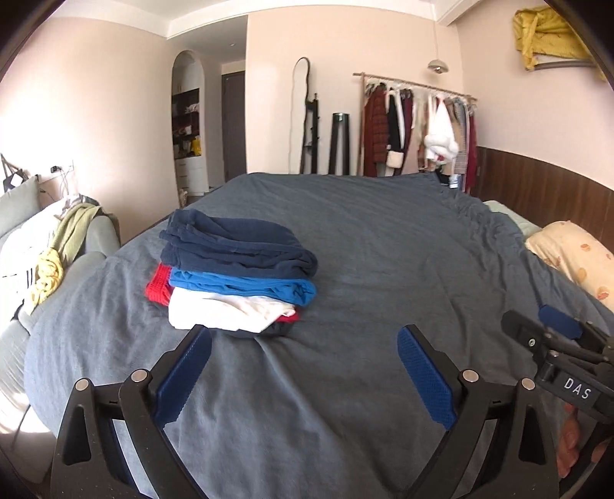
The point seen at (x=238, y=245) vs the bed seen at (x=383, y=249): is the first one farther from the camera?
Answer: nope
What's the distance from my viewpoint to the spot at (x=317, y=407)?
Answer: Roughly 9.3 in.
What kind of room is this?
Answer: A bedroom
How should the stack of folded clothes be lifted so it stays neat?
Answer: Support it from underneath and keep it level
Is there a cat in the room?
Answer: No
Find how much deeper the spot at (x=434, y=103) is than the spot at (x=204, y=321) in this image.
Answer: 36.5 in more distance.
